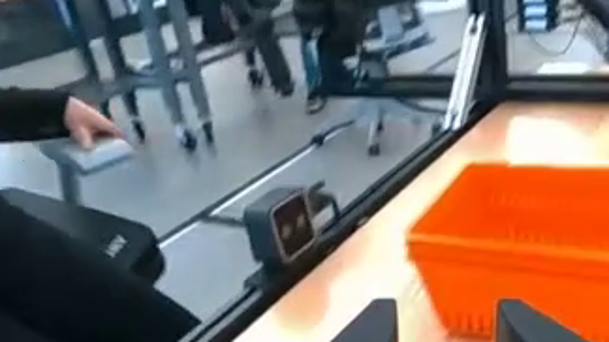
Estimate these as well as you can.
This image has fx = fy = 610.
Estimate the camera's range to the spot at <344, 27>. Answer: approximately 90.9 cm
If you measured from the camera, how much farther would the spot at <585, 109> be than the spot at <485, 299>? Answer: approximately 37.3 cm
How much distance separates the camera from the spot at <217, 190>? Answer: approximately 296.5 cm
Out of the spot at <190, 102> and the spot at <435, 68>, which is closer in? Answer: the spot at <435, 68>
